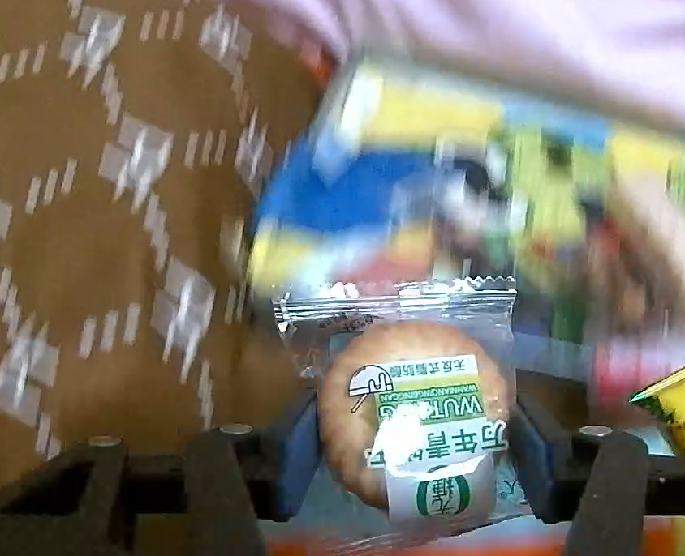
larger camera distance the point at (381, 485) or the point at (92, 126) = point at (92, 126)
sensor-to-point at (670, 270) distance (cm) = 29
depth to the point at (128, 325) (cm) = 23
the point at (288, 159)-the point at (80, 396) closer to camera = point at (80, 396)
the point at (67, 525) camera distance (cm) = 7
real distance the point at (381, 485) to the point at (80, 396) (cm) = 14
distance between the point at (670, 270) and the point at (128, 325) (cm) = 27
